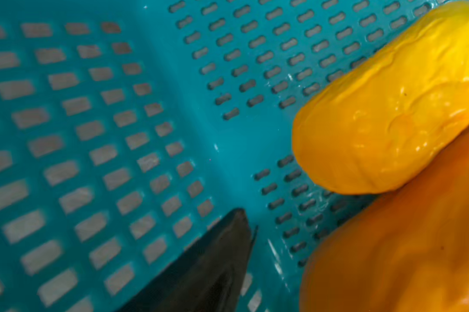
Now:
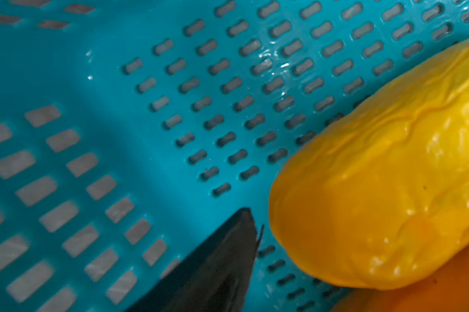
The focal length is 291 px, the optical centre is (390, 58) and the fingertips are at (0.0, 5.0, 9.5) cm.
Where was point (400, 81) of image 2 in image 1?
[387, 43]
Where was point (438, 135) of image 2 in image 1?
[412, 57]
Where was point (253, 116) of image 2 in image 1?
[271, 68]
